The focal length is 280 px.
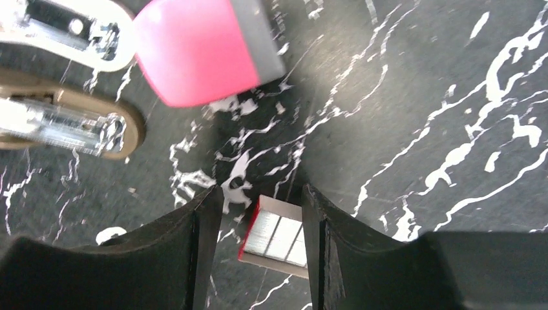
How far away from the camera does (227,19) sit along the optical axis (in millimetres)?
99

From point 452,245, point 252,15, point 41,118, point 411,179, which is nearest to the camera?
point 452,245

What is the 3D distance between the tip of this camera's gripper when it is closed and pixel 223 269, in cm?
6.3

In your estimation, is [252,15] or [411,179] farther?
[411,179]

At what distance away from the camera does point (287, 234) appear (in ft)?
0.534

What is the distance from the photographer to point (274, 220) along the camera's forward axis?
0.159 metres

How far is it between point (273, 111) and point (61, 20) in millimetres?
93

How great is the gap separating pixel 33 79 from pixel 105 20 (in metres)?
0.047

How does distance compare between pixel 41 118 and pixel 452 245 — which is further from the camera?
pixel 41 118

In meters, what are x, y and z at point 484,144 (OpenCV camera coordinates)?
(0.107, -0.007, 0.141)

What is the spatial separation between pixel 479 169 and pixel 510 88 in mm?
42

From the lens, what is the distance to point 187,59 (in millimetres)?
106

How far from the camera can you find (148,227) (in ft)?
0.287

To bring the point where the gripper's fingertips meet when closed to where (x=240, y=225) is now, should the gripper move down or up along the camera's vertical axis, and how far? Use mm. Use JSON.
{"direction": "down", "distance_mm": 21}

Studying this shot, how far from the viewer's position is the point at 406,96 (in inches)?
5.19

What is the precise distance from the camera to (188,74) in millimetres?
109

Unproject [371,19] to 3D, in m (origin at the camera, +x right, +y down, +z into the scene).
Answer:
(0.041, -0.059, 0.119)

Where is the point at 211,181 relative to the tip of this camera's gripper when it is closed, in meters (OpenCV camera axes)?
(-0.026, -0.005, 0.001)

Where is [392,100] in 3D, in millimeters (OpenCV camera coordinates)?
(56, -27, 133)

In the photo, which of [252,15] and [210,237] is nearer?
[252,15]

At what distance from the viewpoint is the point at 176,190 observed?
0.500ft

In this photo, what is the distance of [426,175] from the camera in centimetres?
14.8

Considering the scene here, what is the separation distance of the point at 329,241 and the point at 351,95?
0.079 m

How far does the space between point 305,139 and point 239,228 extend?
2.56 inches

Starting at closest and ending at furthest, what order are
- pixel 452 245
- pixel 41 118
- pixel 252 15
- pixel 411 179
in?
pixel 452 245 < pixel 252 15 < pixel 41 118 < pixel 411 179

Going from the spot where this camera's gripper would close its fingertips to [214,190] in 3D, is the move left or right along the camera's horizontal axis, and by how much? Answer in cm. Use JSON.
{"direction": "left", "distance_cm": 2.1}

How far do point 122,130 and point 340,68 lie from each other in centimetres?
10.5
